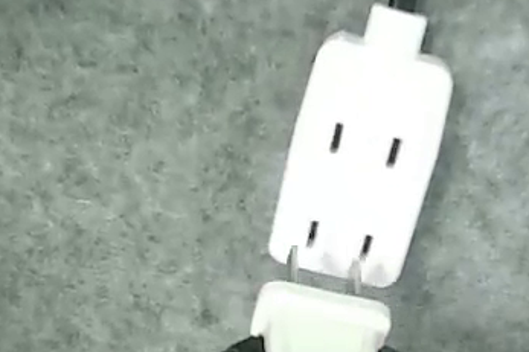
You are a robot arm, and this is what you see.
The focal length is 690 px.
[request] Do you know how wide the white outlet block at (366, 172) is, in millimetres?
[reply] Width-wise, the white outlet block at (366, 172) comes in at 29 millimetres.
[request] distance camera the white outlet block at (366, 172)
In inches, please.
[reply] The depth of the white outlet block at (366, 172) is 5.4 inches.
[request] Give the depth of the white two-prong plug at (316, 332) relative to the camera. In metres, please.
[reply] The distance between the lens and the white two-prong plug at (316, 332) is 0.128 metres.
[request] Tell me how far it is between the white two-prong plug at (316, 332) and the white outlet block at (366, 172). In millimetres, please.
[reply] The distance from the white two-prong plug at (316, 332) to the white outlet block at (366, 172) is 34 millimetres.
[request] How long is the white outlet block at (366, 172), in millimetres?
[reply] The longest visible dimension of the white outlet block at (366, 172) is 54 millimetres.
